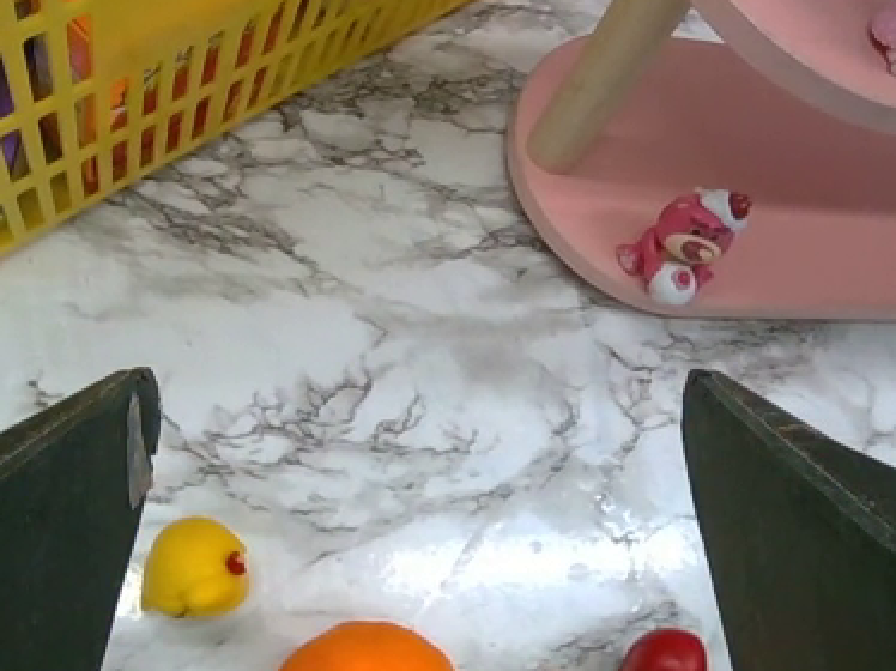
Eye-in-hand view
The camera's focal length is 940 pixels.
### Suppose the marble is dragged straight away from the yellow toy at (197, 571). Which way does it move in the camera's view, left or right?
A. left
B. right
B

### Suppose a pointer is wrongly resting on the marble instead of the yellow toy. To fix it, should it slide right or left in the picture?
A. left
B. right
A

